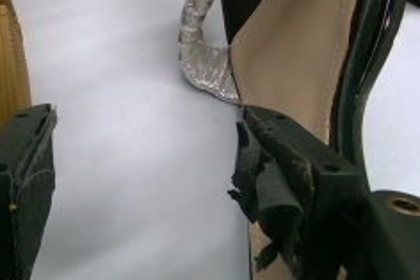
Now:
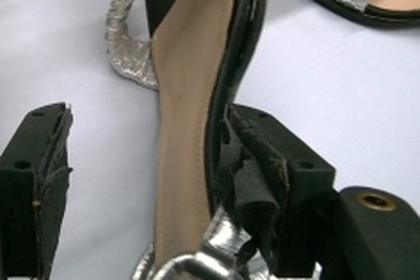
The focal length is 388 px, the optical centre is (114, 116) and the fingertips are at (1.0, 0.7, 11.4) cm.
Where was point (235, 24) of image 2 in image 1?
[364, 12]
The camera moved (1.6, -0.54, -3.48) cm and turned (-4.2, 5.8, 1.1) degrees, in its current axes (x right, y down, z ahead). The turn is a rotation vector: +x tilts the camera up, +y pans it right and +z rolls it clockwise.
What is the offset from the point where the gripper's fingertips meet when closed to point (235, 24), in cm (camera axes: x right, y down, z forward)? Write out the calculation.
Same point in image 1: (364, 12)
Lens distortion: small
Corrected for the turn = (364, 12) rotated by (4.2, -5.8, -1.1) degrees = (314, -17)
Parallax in x = 314 - 235 = 79 px
Pixels from centre = 314 - 114 = 200 px
Depth = (focal length * move right - pixels from centre * move ahead) / parallax = (388 * 1.6 - 200 * (-3.48)) / 79 = (620.8 - (-696)) / 79 = 1316.8 / 79 = 16.7 cm
Right of the camera = (x - centre x) * depth / focal length = (235 - 114) * 16.7 / 388 = 5.2 cm
Down from the camera = (y - centre y) * depth / focal length = (24 - 116) * 16.7 / 388 = -4.0 cm
From the fingertips = (right, down, depth) - fingertips = (5.2, -4.0, 16.7) - (1.0, 0.7, 11.4) = (4.2, -4.7, 5.3) cm
Between the fingers? no
